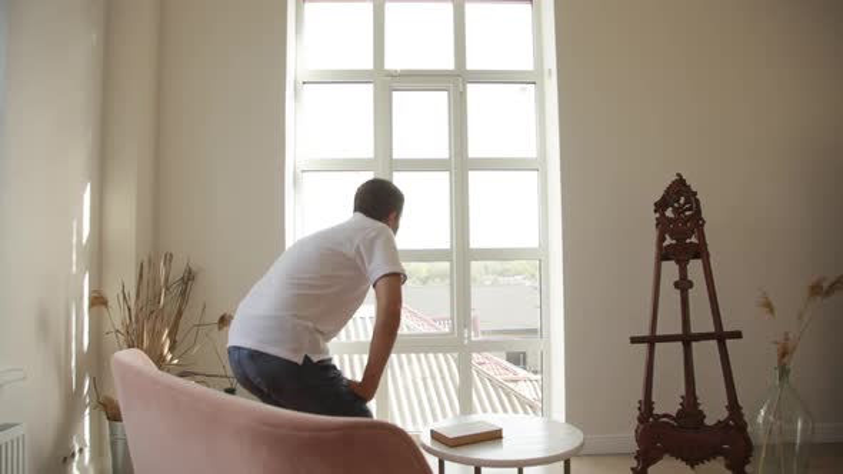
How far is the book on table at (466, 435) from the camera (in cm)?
184.7
